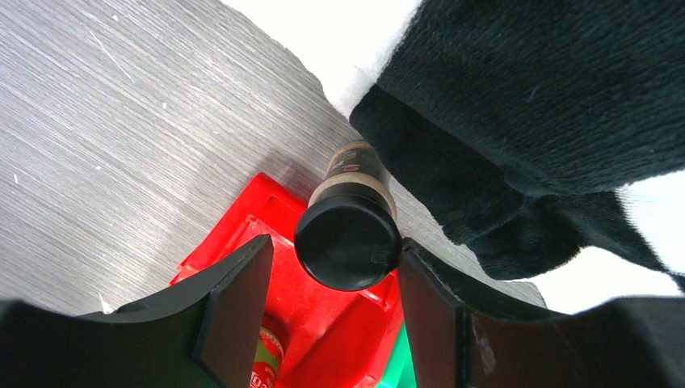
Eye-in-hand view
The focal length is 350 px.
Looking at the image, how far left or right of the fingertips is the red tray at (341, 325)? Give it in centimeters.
right: 0.5
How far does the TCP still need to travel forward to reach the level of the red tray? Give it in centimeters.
1.2
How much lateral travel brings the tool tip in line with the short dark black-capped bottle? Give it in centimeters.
right: 0.7
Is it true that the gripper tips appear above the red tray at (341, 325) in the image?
yes
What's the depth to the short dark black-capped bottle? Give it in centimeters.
13.3
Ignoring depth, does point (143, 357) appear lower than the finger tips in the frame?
yes
